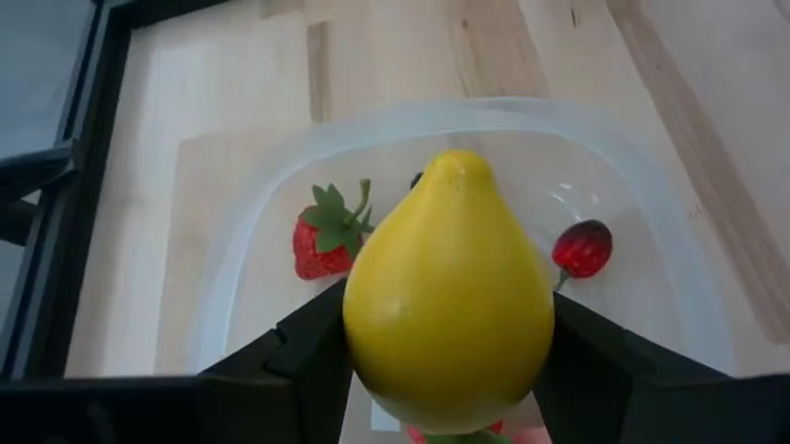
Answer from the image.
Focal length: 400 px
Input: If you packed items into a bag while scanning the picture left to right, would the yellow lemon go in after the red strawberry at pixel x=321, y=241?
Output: Yes.
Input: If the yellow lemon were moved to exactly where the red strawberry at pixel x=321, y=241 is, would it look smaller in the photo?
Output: Yes.
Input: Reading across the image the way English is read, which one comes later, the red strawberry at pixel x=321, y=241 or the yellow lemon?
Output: The yellow lemon.
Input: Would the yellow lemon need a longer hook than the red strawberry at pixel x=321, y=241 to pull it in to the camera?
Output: No.
